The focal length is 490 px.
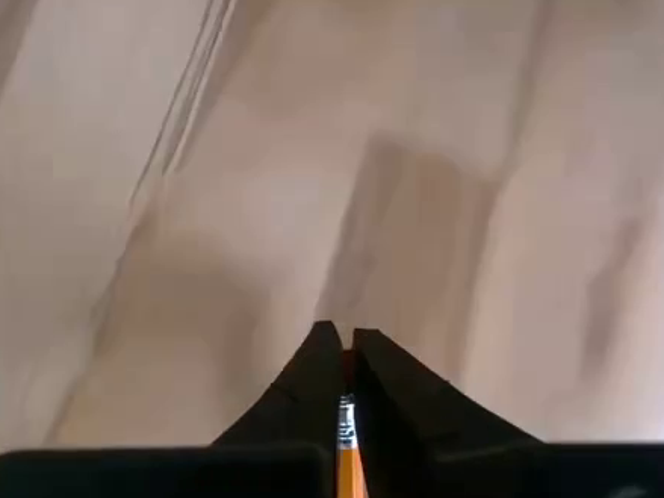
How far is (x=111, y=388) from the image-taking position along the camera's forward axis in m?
0.112

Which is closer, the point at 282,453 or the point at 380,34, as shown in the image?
the point at 282,453

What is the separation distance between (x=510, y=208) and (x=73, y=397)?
0.124 m

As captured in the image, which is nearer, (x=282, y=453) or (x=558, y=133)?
(x=282, y=453)

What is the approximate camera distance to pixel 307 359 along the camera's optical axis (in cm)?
8.5

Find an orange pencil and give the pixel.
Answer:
[345,445]

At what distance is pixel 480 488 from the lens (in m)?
0.045

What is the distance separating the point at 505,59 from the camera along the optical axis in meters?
0.147

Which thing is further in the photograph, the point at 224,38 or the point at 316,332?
the point at 224,38

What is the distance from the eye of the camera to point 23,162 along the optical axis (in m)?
0.112

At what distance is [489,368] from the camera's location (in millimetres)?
136

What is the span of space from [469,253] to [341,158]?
1.73 inches

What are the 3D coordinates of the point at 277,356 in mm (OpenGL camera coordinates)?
(-14, -27, -122)

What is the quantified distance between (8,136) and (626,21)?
0.179 meters

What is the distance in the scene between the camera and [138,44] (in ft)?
0.399

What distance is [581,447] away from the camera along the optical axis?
0.119 feet

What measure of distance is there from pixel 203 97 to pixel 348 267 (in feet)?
0.187

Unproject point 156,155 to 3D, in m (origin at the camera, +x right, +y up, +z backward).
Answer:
(-0.043, 0.023, -0.120)
